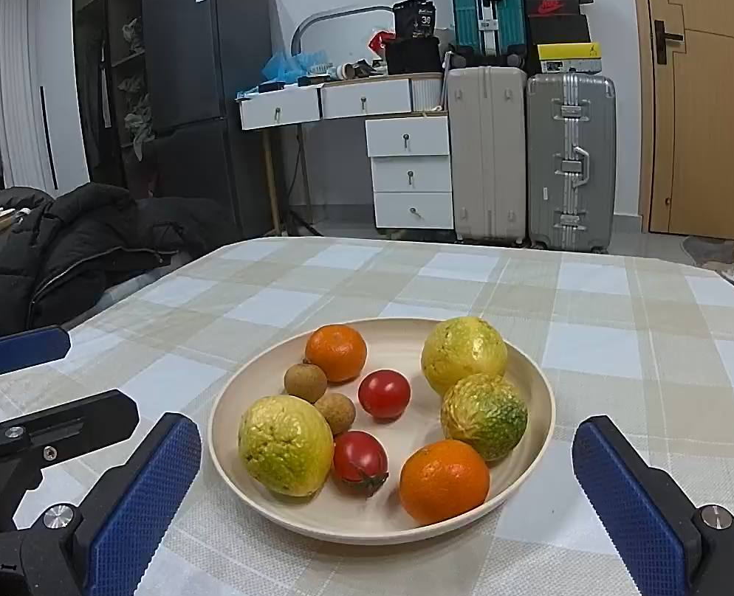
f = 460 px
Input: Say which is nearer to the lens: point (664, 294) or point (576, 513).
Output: point (576, 513)
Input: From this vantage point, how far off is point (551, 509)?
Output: about 19.8 centimeters
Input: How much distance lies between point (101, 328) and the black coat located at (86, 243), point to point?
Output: about 39.8 centimeters
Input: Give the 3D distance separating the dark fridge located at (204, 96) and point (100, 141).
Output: about 111.3 centimeters
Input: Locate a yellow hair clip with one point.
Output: This image doesn't seem to have a yellow hair clip in it.
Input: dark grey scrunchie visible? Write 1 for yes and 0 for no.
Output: 0
